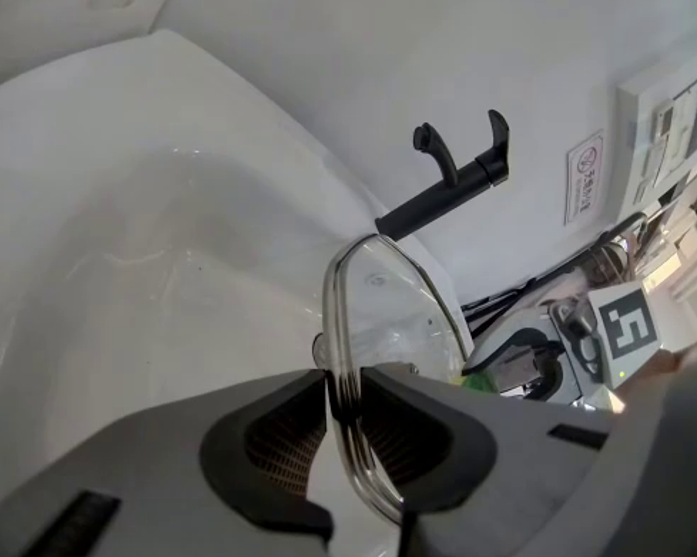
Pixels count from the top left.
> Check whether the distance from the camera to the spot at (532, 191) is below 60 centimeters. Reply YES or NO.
YES
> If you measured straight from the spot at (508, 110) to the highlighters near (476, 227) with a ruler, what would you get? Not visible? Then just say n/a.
n/a
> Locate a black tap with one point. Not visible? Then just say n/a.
(455, 173)
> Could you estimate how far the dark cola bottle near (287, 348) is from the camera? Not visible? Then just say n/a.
n/a
